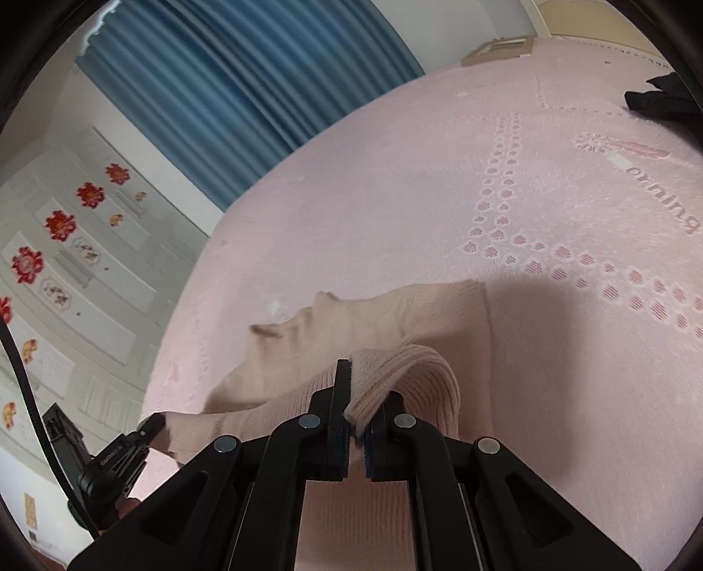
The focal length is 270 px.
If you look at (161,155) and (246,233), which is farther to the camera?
(161,155)

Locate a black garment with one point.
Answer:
[658, 100]

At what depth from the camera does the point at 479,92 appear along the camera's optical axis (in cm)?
49.0

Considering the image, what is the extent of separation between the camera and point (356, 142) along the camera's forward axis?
2.294 ft

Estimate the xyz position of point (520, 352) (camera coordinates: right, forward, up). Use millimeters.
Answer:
(120, 169, -39)

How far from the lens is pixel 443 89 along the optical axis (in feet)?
2.099

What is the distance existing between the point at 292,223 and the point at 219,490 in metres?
0.569

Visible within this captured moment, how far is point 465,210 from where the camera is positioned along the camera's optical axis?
0.285 metres

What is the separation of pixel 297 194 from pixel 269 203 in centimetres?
18.8

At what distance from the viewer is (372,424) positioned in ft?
0.263

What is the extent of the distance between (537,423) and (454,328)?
0.090 metres

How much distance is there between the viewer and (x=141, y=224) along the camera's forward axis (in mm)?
1489

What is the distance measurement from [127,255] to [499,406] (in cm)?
202.4

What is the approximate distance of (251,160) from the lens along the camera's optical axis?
5.432 ft

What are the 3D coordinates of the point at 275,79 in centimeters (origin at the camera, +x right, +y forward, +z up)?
(-50.4, 124.1, 139.4)

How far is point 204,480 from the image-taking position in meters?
0.052

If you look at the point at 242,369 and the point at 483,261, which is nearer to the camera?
the point at 483,261

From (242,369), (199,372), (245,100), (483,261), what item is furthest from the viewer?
(245,100)
